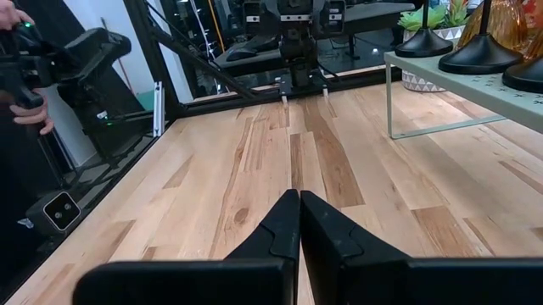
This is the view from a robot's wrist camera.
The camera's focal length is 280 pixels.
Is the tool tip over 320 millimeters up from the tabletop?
Nope.

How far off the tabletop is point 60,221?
About 26 millimeters.

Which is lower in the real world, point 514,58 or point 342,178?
Point 342,178.

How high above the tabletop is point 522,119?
About 131 millimeters.

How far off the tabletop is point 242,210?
About 0 millimeters.

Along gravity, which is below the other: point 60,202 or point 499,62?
Point 60,202.

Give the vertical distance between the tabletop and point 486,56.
About 153 millimeters.

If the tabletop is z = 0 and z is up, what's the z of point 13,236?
About 25 millimeters.

